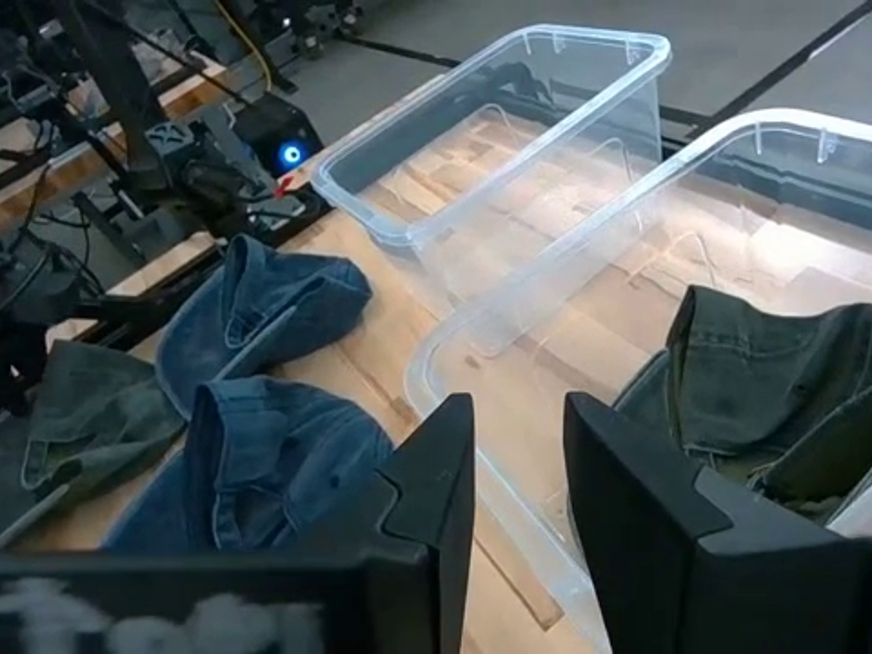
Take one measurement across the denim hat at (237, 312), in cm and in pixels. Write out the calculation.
Real span ≈ 20.7 cm
Endpoints: (157, 354), (344, 257)
Span in pixels = √((344 - 157)² + (354 - 257)²) = 211 px
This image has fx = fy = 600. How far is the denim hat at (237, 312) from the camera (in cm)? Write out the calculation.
Depth = focal length · real span / span in pixels = 600 · 20.7 / 211 = 58.9 cm
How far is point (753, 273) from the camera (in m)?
0.445
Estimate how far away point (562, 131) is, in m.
0.391
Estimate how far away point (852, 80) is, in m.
2.061
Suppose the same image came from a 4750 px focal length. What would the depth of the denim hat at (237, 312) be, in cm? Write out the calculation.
Depth = focal length · real span / span in pixels = 4750 · 20.7 / 211 = 466.0 cm
